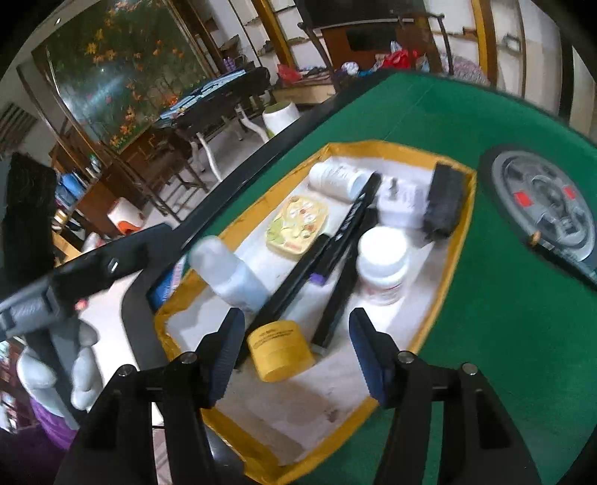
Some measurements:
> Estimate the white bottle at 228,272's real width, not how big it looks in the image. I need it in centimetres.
3.3
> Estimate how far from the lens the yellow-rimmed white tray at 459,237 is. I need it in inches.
5.5
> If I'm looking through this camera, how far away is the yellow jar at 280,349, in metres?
0.143
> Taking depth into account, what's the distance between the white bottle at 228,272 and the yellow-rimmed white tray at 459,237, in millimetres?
176
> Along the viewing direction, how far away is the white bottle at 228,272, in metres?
0.163
